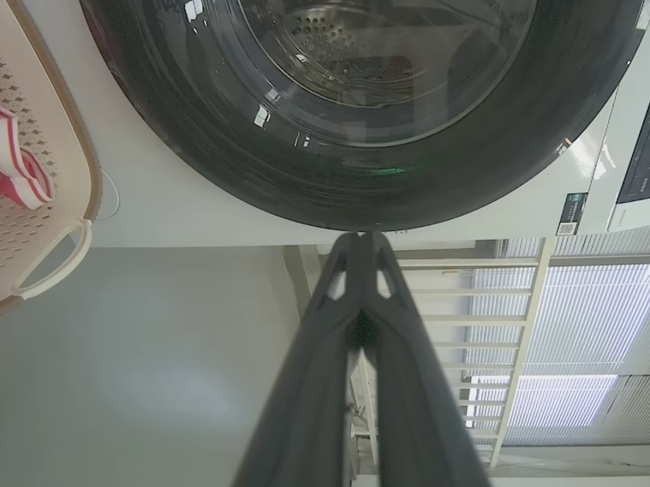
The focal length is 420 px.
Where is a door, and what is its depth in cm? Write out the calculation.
Location: (170, 91)
Opposite edges: (101, 53), (632, 53)
Size in the image = 632 − 101 = 531 px
True size ≈ 48.2 cm
Depth = focal length × true size / size in the image = 420 × 48.2 / 531 = 38.1 cm
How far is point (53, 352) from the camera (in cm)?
57.9
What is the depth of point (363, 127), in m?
0.470
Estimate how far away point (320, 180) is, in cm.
46.4
